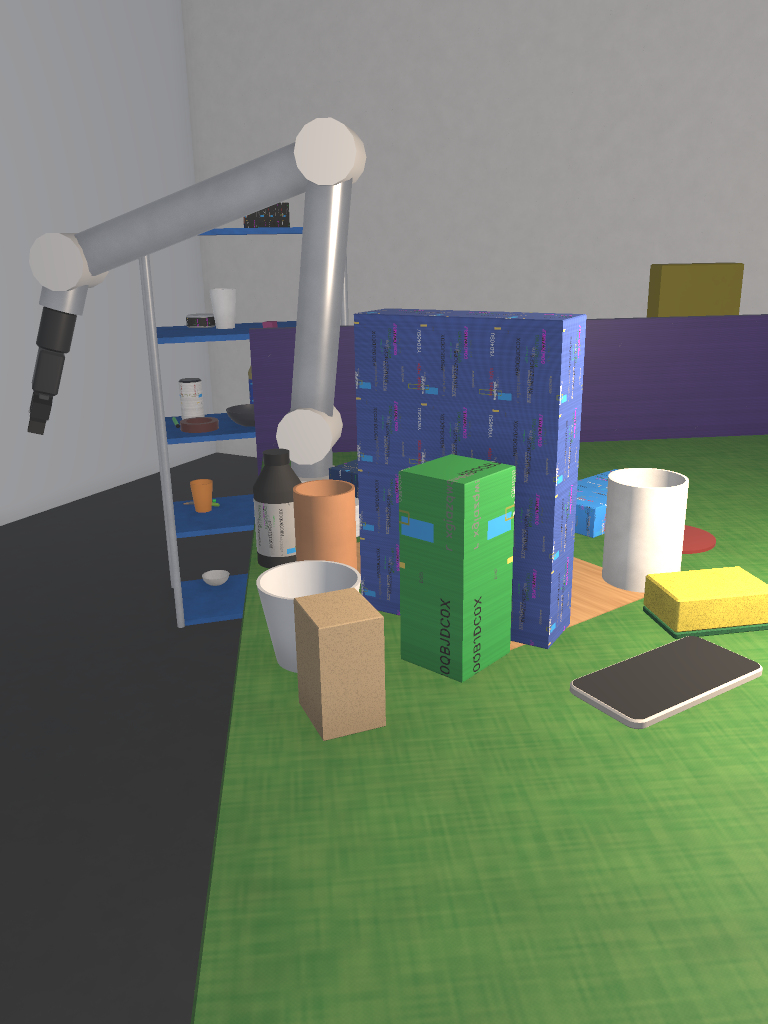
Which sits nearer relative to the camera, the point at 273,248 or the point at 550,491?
the point at 550,491

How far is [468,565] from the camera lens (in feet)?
2.292

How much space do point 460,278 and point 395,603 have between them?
9.755 ft

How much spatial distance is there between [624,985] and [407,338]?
52.5 centimetres

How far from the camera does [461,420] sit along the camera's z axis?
76.1cm

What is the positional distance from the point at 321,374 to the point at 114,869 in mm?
982

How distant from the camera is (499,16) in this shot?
3248 millimetres

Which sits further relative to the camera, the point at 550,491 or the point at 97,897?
the point at 97,897

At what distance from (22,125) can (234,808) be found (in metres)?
3.401

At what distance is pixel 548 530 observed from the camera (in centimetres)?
74.7

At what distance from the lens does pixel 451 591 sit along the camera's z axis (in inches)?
27.91

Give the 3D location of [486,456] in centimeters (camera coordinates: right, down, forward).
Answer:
(9.0, -4.9, 75.8)

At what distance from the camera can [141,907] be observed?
1.444 m

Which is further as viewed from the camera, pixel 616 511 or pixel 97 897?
pixel 97 897

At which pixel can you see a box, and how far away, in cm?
(456,564), 69.8 cm

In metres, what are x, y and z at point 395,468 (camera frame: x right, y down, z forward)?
(0.011, -0.041, 0.810)

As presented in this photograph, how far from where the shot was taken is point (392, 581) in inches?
33.37

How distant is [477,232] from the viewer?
3520mm

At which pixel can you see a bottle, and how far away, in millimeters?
(275,509), 961 millimeters
